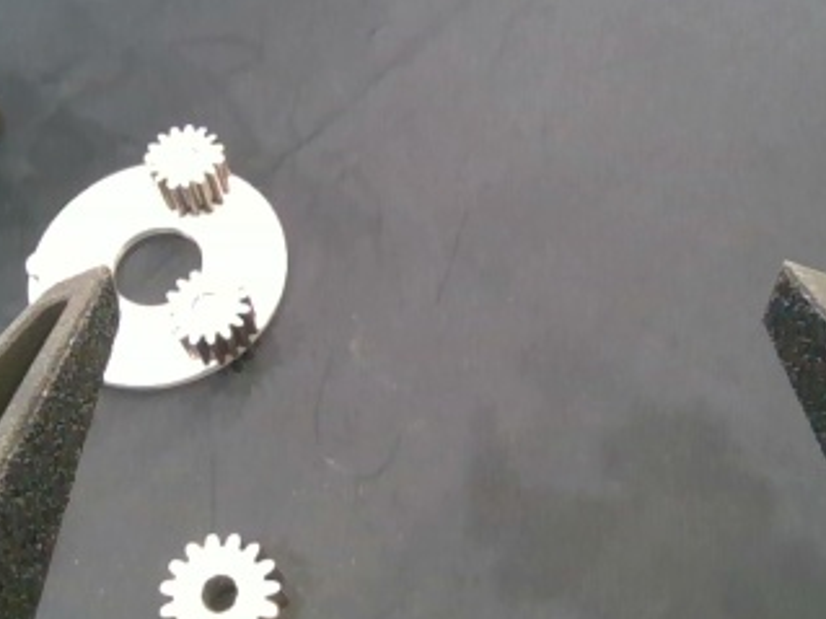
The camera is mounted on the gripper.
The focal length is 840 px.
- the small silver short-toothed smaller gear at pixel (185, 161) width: 0.040 metres
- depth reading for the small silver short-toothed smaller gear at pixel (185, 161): 0.451 metres
